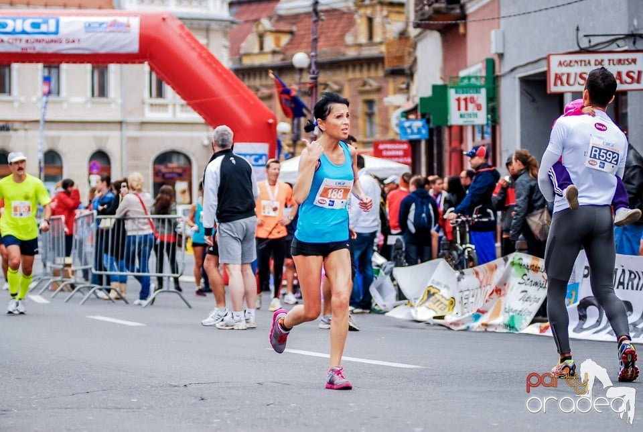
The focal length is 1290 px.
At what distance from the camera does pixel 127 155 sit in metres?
58.5

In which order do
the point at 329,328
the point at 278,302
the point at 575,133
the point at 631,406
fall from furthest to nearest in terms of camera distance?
the point at 278,302 → the point at 329,328 → the point at 575,133 → the point at 631,406

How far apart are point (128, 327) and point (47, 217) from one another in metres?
2.29

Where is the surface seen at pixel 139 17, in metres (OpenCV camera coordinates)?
(-3.03, -3.29, 21.42)

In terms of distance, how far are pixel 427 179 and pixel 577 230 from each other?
1091cm

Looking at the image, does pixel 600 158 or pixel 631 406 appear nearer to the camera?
pixel 631 406

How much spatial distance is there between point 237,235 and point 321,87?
62.3 m

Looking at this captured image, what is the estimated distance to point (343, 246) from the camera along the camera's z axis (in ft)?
27.0

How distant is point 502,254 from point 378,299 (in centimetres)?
165

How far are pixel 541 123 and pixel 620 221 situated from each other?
556 inches

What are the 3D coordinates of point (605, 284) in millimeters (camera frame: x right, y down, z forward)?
(1814, 439, 8234)

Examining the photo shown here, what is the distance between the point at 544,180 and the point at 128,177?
38.2ft

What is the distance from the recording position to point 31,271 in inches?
593

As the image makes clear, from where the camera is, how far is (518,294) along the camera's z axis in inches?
513

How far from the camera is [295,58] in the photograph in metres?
33.1

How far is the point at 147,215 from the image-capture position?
17.7m

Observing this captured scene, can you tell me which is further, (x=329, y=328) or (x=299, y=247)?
(x=329, y=328)

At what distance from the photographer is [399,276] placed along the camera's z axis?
1533cm

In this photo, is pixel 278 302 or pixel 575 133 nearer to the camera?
pixel 575 133

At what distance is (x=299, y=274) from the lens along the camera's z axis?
825cm

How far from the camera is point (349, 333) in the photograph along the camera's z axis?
12492 millimetres

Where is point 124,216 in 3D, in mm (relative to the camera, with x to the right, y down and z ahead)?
(-2720, 5, 17812)

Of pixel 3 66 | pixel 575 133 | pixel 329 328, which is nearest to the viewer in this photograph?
pixel 575 133
